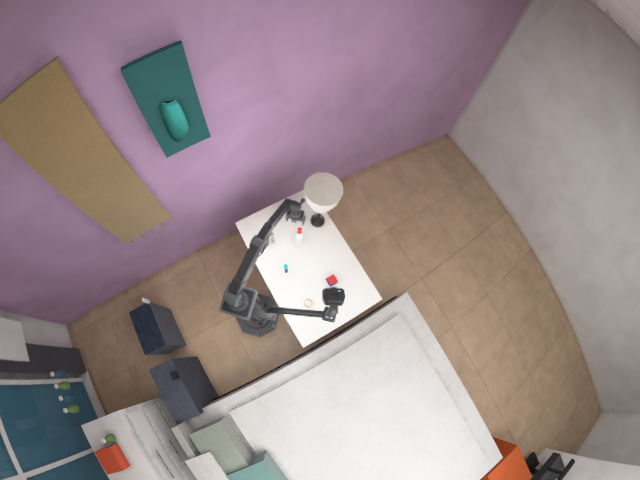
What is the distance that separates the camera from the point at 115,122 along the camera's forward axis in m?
1.00

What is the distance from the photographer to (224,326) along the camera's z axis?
2.34 metres

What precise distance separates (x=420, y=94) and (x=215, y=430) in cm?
314.7

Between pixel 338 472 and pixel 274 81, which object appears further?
pixel 338 472

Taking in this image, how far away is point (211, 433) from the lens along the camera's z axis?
4.659 ft

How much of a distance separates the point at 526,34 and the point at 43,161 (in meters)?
3.78

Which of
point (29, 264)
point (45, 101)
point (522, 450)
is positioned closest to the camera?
point (45, 101)

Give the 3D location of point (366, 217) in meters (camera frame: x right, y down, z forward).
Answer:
(0.480, -0.232, 2.853)

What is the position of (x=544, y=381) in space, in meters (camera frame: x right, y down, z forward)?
(2.744, 1.729, 2.318)

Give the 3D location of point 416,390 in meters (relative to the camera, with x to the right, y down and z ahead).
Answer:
(0.719, 1.122, 1.790)

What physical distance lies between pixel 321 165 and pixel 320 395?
75.91 inches

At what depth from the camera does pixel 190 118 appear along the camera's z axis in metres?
1.18

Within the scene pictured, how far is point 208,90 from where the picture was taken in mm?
1190

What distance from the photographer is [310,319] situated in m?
1.69

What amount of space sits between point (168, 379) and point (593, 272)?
432.1 cm

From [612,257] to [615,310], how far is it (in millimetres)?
719

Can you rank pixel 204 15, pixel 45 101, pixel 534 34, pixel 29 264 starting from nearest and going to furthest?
pixel 45 101
pixel 204 15
pixel 29 264
pixel 534 34

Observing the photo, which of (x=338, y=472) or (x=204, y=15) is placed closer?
(x=204, y=15)

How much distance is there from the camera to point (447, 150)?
3334mm

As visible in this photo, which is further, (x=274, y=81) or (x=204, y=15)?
(x=274, y=81)

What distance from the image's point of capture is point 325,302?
1.07m

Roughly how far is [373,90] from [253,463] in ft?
9.05

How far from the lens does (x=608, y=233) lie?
5.916 ft
